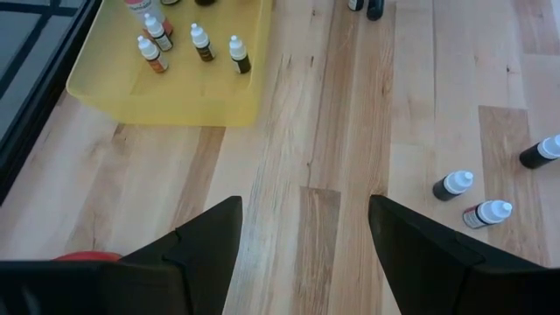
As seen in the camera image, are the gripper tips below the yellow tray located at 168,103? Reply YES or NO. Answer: YES
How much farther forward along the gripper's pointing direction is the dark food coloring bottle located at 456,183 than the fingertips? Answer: 11.5 cm
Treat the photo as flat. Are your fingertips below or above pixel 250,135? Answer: below
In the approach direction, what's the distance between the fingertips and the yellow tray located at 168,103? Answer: 17.7 cm
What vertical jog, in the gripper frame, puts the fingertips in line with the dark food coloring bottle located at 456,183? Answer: down 4.1 cm
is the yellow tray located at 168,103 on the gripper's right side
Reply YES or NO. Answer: NO
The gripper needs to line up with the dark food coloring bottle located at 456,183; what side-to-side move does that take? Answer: right 13.3 cm
